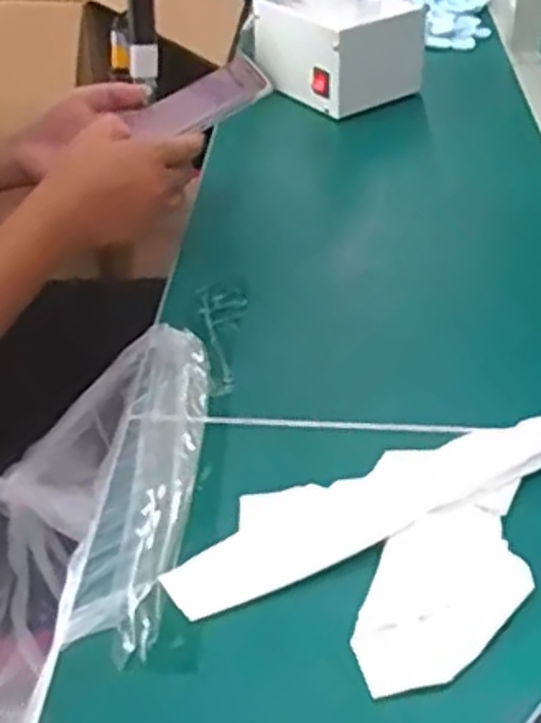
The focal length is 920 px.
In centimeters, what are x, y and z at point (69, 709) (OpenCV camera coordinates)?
(-9.6, 16.5, 46.6)

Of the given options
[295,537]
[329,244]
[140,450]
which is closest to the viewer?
[295,537]

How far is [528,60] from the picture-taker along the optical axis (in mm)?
1110

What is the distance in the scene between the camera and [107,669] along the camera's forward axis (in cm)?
48.0

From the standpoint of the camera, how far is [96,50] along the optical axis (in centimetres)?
102.4

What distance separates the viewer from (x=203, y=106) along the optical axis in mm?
788

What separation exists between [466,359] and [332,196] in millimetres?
215

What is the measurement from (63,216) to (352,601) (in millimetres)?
346

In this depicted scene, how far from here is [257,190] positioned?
926 millimetres

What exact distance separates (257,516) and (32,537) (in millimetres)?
284

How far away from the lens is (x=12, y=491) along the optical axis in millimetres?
743

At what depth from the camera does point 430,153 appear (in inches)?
38.70

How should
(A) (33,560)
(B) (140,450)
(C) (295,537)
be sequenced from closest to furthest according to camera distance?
(C) (295,537), (B) (140,450), (A) (33,560)

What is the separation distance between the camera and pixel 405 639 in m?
0.490

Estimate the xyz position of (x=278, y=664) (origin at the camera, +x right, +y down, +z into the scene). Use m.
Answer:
(0.004, 0.149, 0.481)

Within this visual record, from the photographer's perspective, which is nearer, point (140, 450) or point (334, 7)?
point (140, 450)

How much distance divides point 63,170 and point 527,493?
389 millimetres

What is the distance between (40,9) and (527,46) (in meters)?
0.591

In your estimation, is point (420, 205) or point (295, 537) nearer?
point (295, 537)

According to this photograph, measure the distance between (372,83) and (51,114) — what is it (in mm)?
368

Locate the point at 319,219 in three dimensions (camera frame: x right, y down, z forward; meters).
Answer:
(0.050, -0.145, 0.932)

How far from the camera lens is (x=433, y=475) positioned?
56.3 cm

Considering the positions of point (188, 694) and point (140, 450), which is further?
point (140, 450)
